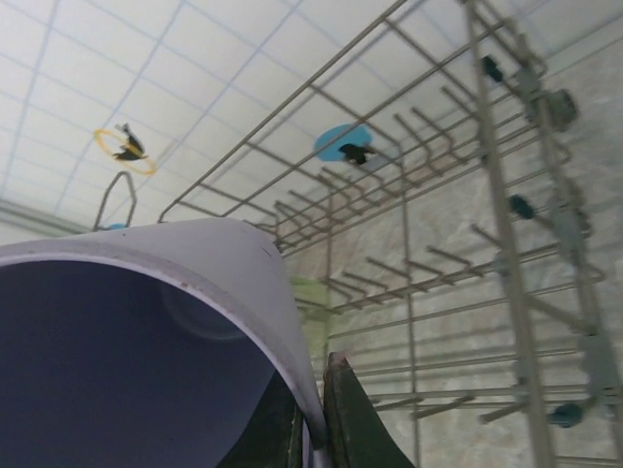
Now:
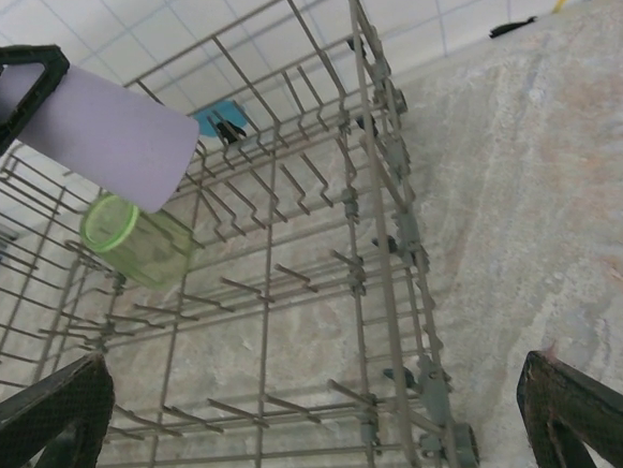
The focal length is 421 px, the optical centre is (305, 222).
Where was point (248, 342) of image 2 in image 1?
[401, 430]
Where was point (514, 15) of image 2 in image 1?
out of view
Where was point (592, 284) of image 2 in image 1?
out of view
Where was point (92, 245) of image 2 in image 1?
hidden
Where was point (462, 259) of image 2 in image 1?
out of view
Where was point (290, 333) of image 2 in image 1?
[448, 428]
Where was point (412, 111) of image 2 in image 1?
[586, 111]
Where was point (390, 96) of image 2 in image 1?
[549, 124]
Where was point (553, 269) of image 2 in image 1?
out of view
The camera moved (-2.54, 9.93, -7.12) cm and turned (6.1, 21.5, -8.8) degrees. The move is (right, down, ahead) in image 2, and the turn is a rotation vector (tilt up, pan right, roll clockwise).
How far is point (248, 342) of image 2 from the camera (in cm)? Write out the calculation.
Same point in image 1: (401, 430)
Lens distortion: small
Without the rotation = (401, 430) rotated by (-6.1, -21.5, 8.8) degrees = (204, 490)
Disparity in y = 490 - 342 = 148 px
Pixels from centre = 490 - 222 = 268 px
Depth = (focal length * move down - pixels from centre * move ahead) / disparity = (421 * 9.93 - 268 * (-7.12)) / 148 = (4180.53 - (-1908.16)) / 148 = 6088.69 / 148 = 41.1 cm
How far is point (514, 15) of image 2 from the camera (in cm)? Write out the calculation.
Same point in image 1: out of view, so can't triangulate
Estimated depth: about 47.2 cm
